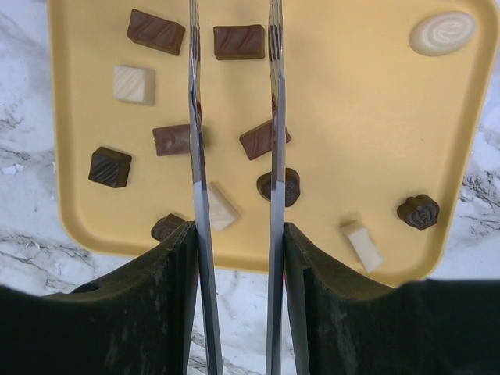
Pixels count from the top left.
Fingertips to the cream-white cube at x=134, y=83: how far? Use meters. I estimate 0.140 m.
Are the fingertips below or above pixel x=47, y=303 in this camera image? In the camera image, the fingertips are above pixel x=47, y=303.
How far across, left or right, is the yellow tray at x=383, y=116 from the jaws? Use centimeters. Best guess: 10.3 cm right.
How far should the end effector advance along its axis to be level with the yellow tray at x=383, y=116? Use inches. Approx. 4.1 in.
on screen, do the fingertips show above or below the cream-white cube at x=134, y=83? In the camera image, the fingertips are below the cream-white cube at x=134, y=83.
